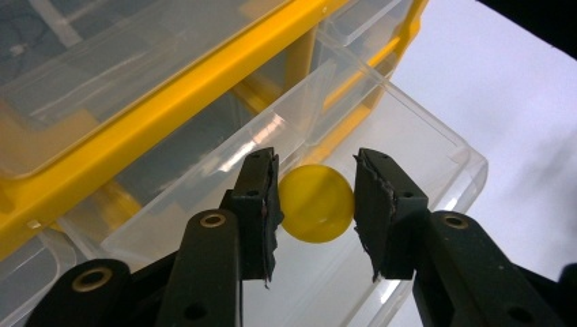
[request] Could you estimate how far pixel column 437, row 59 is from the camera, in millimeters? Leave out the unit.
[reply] 392
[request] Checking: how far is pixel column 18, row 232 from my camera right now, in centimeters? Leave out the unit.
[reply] 7.9
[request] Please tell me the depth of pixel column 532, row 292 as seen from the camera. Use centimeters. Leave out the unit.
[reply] 5.0
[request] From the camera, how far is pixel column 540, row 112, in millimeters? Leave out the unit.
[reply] 368
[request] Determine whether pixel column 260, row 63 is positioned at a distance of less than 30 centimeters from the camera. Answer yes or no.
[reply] Yes.
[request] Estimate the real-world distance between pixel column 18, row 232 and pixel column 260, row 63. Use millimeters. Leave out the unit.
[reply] 90
